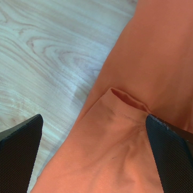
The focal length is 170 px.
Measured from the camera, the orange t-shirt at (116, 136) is 16.2 cm away.
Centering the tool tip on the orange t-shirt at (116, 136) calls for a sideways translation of 1.9 cm to the right.
